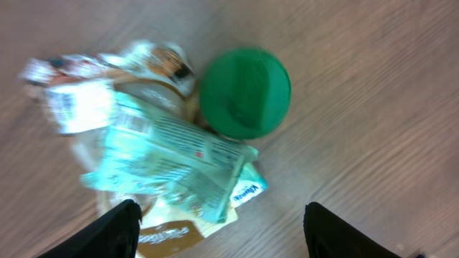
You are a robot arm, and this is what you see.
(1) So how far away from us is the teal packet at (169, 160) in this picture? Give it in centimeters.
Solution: Depth: 18.8cm.
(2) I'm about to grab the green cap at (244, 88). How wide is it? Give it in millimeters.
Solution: It measures about 66mm.
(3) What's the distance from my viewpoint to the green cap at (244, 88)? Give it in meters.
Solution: Estimated at 0.164m.
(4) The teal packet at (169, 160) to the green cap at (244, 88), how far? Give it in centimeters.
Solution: I get 8.4cm.
